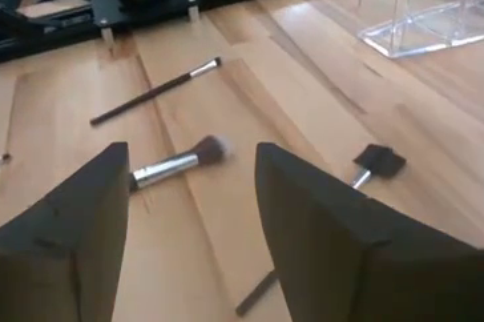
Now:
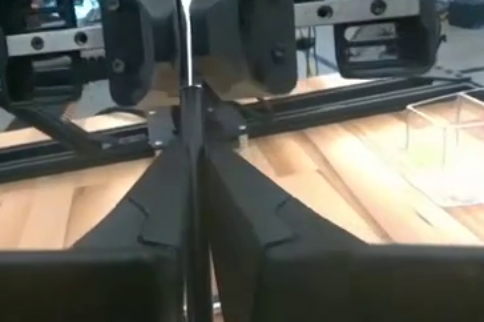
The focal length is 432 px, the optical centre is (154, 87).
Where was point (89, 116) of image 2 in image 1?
[32, 4]
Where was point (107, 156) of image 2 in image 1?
[50, 40]
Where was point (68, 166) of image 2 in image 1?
[9, 55]
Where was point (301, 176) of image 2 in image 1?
[253, 43]
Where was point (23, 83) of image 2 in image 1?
moved
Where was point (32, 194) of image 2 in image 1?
out of view
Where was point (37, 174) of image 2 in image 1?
out of view
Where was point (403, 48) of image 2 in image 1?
moved
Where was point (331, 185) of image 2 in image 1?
[284, 49]
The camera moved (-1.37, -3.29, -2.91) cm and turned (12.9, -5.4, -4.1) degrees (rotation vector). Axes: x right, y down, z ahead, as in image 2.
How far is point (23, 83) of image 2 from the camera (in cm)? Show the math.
Match in image 1: it moved, so can't triangulate
Depth ≈ 20.6 cm
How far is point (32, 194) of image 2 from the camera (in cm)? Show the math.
Match in image 1: out of view, so can't triangulate
Depth ≈ 51.6 cm
